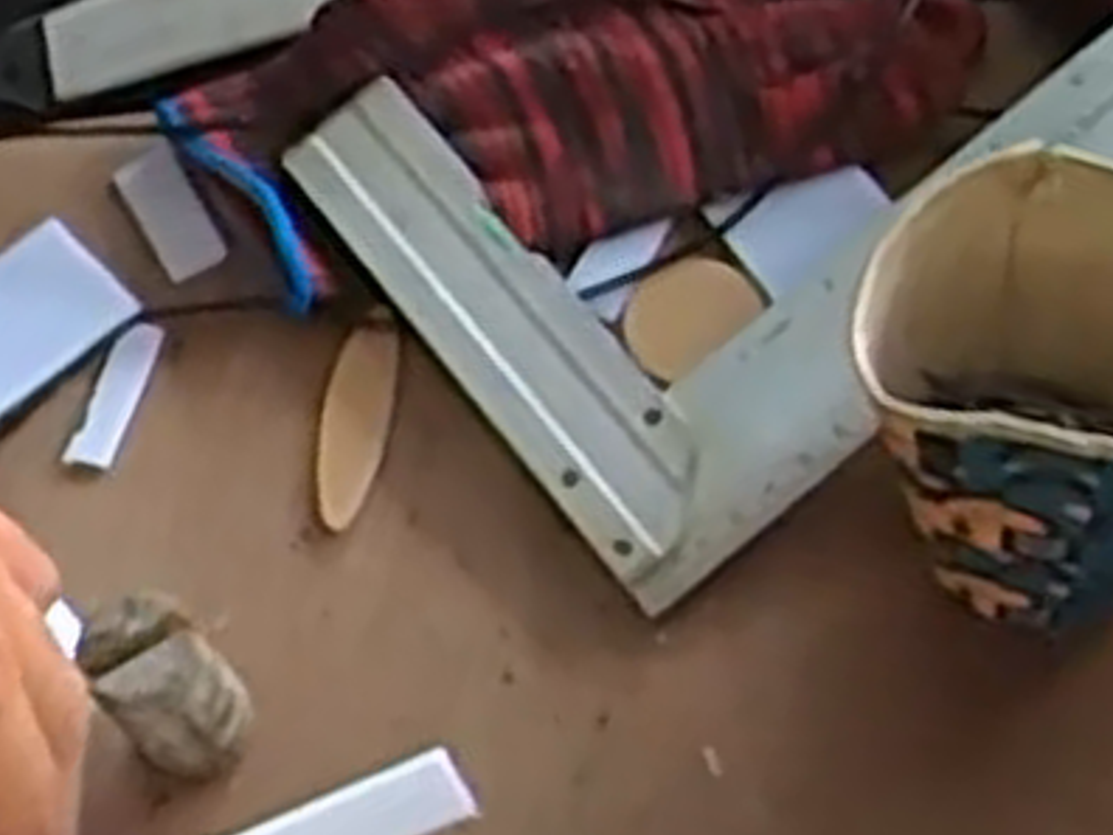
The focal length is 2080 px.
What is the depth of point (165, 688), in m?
0.43
